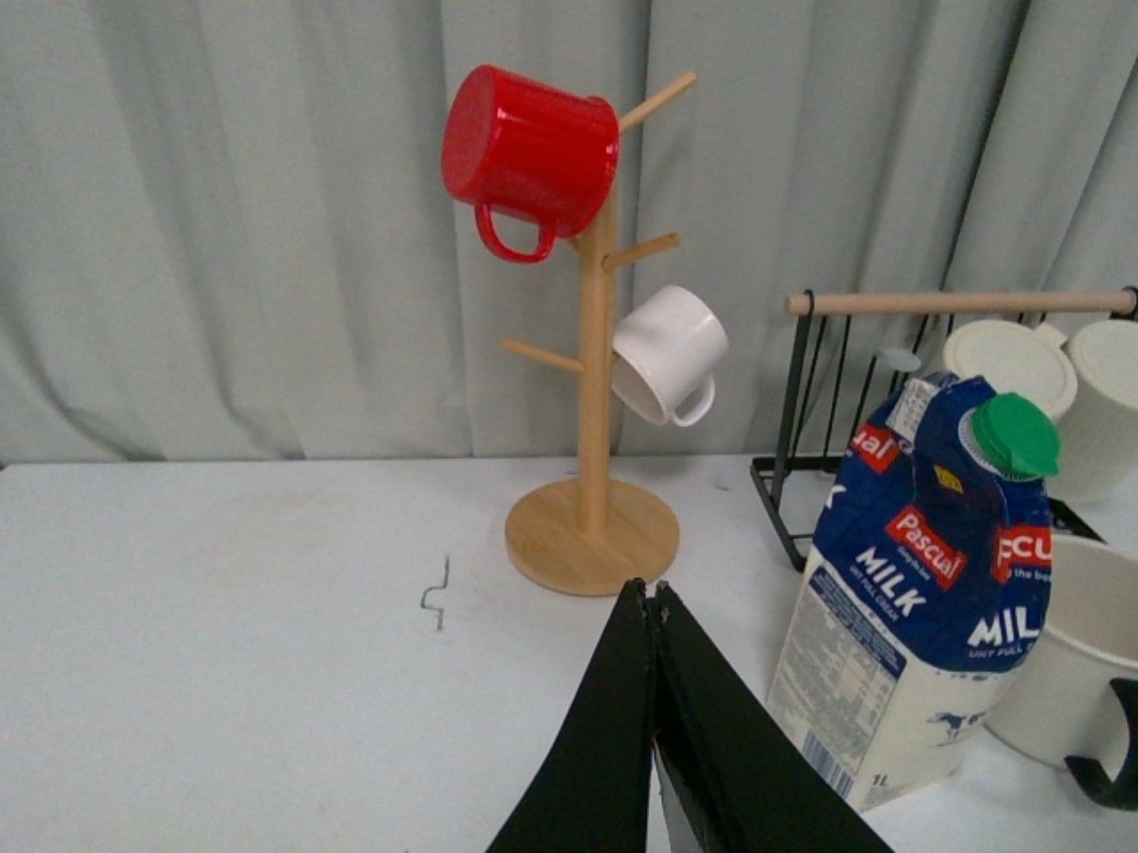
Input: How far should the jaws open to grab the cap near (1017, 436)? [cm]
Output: Roughly 2.8 cm
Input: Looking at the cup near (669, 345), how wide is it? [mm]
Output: Roughly 84 mm
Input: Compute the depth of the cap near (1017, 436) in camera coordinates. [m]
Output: Roughly 0.250 m
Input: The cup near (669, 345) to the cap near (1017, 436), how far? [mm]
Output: Roughly 225 mm
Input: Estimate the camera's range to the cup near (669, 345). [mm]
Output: Roughly 444 mm
